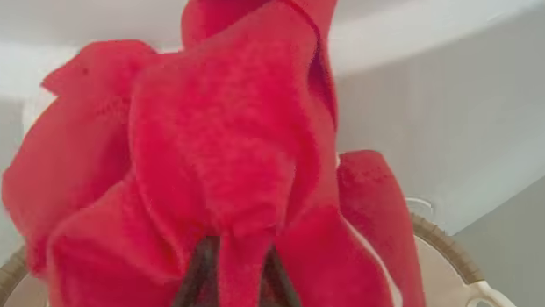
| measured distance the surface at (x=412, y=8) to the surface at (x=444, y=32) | 1.6 cm |
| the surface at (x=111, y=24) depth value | 16.8 cm |
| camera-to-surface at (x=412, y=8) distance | 16.9 cm |
